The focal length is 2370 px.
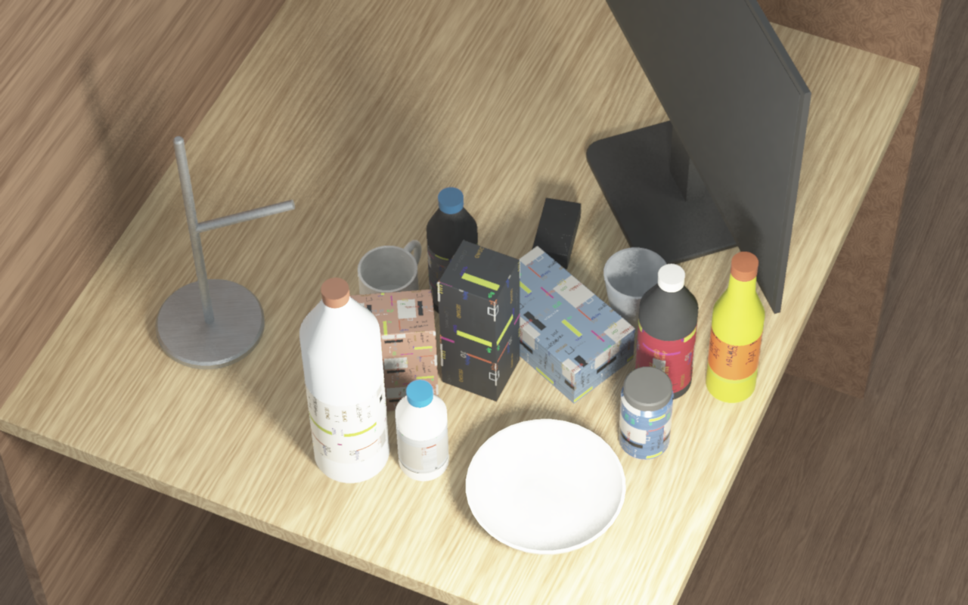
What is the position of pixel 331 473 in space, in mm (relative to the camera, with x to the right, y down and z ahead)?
(-177, 199, 2749)

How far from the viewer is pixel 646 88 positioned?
312.5cm

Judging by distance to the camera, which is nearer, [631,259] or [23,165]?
[23,165]

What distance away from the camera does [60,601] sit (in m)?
3.19

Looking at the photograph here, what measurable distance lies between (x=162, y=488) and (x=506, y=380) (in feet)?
1.39

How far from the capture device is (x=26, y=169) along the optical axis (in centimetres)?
268.7

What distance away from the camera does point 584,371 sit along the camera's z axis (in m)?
2.78

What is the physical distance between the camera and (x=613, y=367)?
111.46 inches

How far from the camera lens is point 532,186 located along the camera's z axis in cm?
302.5

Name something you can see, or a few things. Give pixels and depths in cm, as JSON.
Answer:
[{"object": "box", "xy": [558, 229], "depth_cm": 294.4}]

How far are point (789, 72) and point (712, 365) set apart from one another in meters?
0.44

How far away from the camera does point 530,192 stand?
118.84 inches

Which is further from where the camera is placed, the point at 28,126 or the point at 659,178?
the point at 659,178

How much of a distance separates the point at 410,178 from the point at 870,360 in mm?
960

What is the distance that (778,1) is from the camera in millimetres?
3160

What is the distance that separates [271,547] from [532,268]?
915mm

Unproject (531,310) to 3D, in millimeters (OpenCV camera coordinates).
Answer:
(56, 9, 2825)
